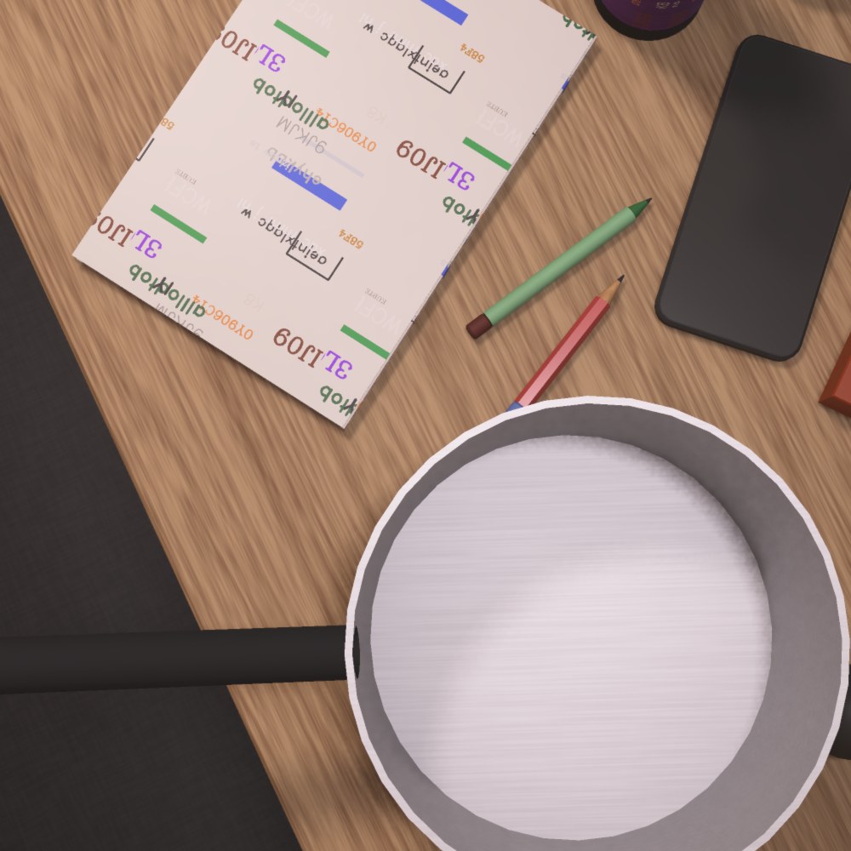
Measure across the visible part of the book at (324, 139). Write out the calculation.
Actual size ≈ 15.4 cm
Edge pixels: (202, 60), (471, 234)
Size in pixels = √((471 − 202)² + (234 − 60)²) = 320 px
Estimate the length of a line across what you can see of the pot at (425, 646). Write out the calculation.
Actual size ≈ 14.5 cm
Edge pixels: (425, 463), (425, 833)
Size in pixels = 833 − 463 = 370 px
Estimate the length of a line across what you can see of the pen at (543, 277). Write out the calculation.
Actual size ≈ 11.0 cm
Edge pixels: (469, 333), (651, 198)
Size in pixels = √((651 − 469)² + (333 − 198)²) = 227 px
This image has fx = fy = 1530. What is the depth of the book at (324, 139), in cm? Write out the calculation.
Distance from the camera = focal length × actual size / size in pixels = 1530 × 15.4 / 320 = 73.6 cm
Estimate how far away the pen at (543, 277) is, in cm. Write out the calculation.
Distance from the camera = focal length × actual size / size in pixels = 1530 × 11.0 / 227 = 74.1 cm
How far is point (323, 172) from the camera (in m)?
0.731
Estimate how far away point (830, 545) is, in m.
0.724
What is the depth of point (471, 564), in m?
0.720
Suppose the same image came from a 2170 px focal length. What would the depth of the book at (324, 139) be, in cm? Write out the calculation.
Distance from the camera = focal length × actual size / size in pixels = 2170 × 15.4 / 320 = 104.4 cm
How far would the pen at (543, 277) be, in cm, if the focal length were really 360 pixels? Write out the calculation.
Distance from the camera = focal length × actual size / size in pixels = 360 × 11.0 / 227 = 17.4 cm
